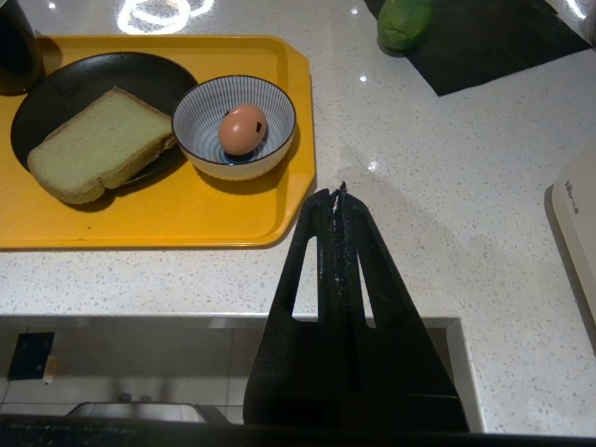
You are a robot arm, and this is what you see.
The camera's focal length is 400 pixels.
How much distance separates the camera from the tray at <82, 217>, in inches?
15 inches
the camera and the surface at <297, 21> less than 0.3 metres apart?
no
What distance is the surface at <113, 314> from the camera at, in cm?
33 centimetres
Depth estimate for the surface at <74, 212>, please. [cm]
38 centimetres
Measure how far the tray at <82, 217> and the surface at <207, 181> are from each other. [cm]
12 centimetres
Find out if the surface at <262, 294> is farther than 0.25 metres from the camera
yes
